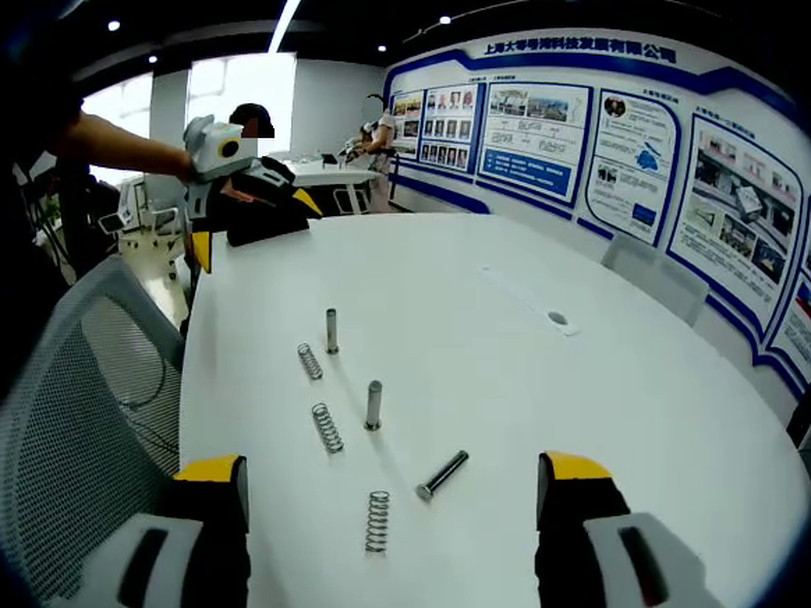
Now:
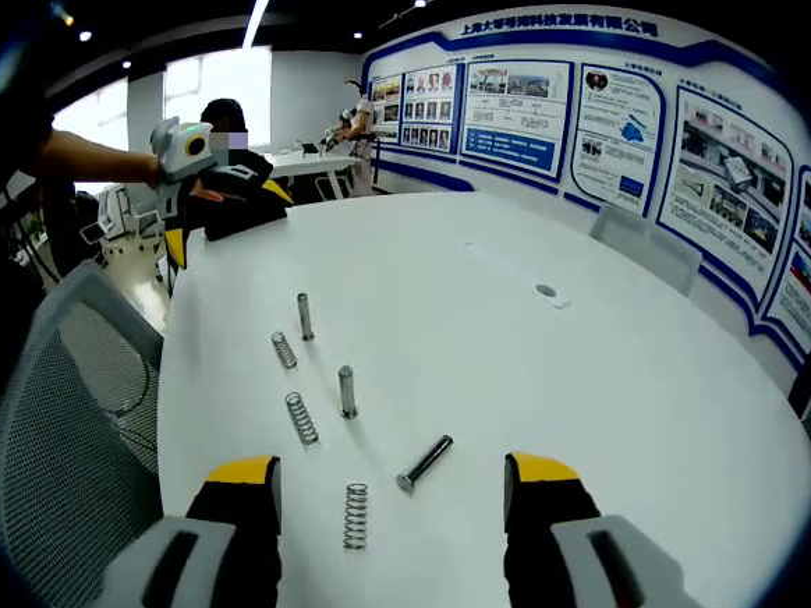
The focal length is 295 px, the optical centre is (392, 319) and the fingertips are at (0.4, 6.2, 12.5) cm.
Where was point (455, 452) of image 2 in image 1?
[470, 466]
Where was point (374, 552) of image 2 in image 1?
[392, 557]
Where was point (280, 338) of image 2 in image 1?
[306, 350]
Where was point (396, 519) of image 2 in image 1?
[415, 526]
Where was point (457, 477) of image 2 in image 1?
[472, 490]
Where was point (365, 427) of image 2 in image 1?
[387, 439]
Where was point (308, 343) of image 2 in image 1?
[333, 356]
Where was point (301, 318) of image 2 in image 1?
[328, 332]
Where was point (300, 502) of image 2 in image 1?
[323, 507]
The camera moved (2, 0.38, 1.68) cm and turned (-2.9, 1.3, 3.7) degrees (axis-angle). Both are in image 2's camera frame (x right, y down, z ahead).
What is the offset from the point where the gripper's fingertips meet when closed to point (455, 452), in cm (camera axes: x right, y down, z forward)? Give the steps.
Match in image 1: (470, 466)
Lens distortion: too large to triangulate
Depth by eye: about 22.9 cm
Right of the camera: about 5.3 cm
Down from the camera: about 11.3 cm
From the fingertips = (right, down, depth) - fingertips = (5.3, 11.3, 22.9) - (0.4, 6.2, 12.5) = (4.9, 5.1, 10.4) cm
Between the fingers? no
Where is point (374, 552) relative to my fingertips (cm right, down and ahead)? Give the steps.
Match in image 1: (392, 557)
Lens distortion: too large to triangulate
Depth by eye: about 15.7 cm
Right of the camera: about -1.3 cm
Down from the camera: about 16.2 cm
From the fingertips = (right, down, depth) - fingertips = (-1.3, 16.2, 15.7) - (0.4, 6.2, 12.5) = (-1.7, 10.0, 3.2) cm
Between the fingers? no
